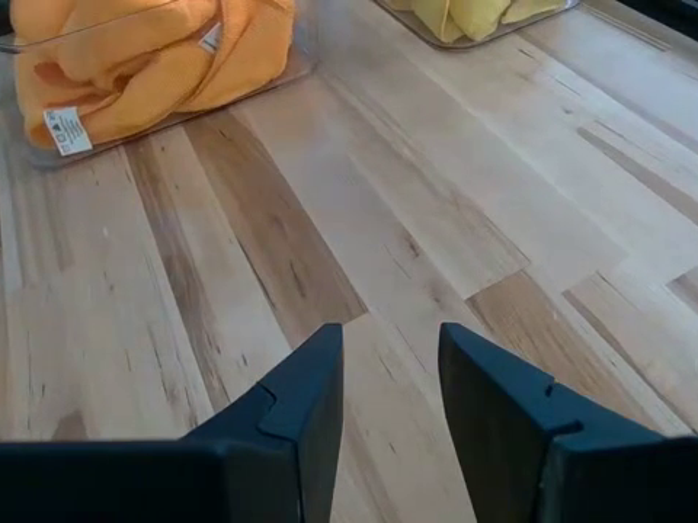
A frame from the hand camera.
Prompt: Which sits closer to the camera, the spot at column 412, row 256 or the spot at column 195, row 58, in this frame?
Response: the spot at column 412, row 256

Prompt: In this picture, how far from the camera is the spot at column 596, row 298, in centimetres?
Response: 23.4 centimeters

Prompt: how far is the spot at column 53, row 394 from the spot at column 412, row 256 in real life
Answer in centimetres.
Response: 19.7 centimeters

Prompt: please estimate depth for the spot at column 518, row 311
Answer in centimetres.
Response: 23.5 centimeters

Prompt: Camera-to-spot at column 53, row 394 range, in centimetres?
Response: 23.4 centimeters

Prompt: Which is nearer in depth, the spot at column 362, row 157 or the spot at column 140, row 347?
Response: the spot at column 140, row 347

